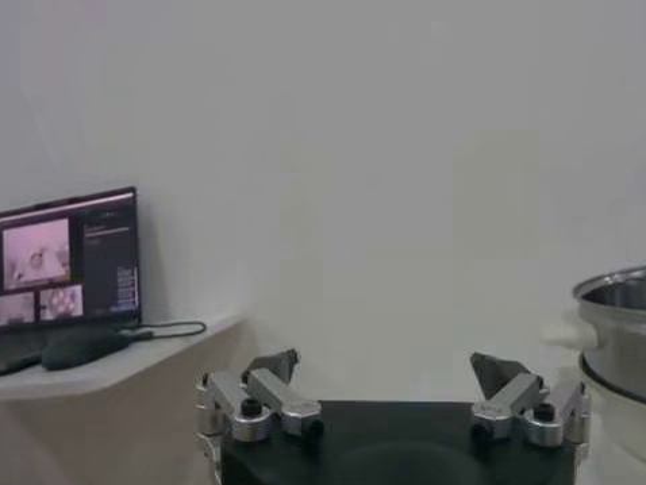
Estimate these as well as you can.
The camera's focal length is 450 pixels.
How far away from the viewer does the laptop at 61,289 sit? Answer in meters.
I'd estimate 0.870 meters.
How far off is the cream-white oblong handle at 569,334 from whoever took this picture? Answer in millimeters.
Depth: 409 millimeters.
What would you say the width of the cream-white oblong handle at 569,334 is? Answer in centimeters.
Somewhere near 4.7 centimeters.
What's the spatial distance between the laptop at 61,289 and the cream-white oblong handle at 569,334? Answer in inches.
approx 36.1 inches
